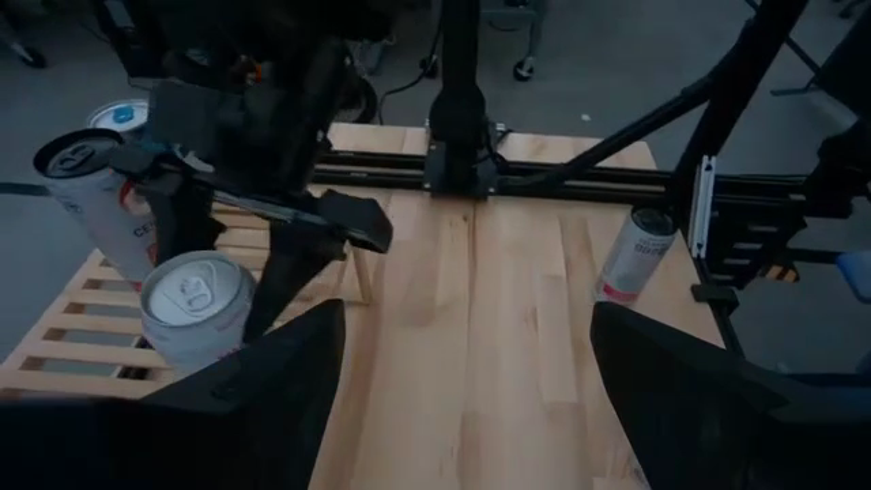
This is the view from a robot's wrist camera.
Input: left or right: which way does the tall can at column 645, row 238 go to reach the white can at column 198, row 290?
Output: Left.
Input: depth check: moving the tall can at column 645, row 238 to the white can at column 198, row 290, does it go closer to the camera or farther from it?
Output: Closer.
